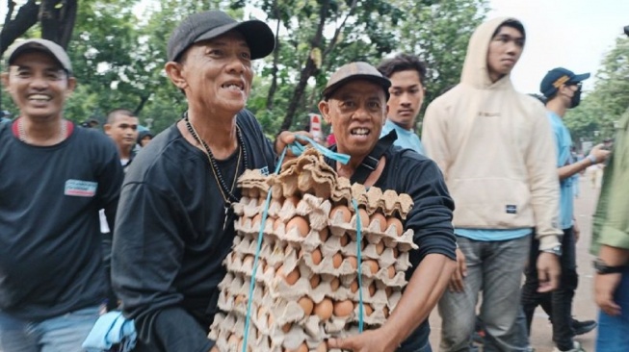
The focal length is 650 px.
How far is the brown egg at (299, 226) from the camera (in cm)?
160.8
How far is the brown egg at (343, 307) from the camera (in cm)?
168.1
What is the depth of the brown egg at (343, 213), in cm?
166.9
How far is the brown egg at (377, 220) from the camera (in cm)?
178.3
